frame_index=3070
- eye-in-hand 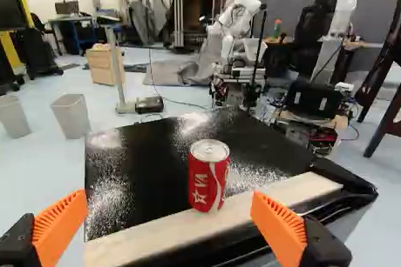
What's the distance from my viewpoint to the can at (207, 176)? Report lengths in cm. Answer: Roughly 28.7 cm from the viewpoint.
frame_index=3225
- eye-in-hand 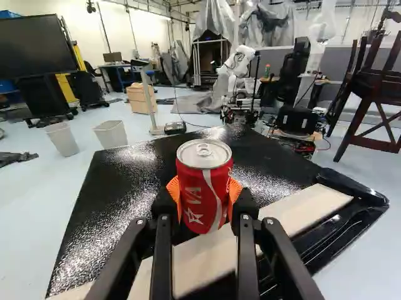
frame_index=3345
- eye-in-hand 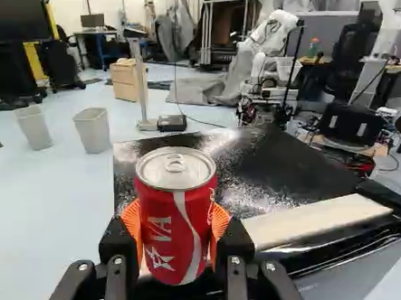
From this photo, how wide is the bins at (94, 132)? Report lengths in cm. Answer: Just about 28.3 cm.
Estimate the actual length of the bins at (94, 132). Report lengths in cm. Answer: I'd guess 46.5 cm.
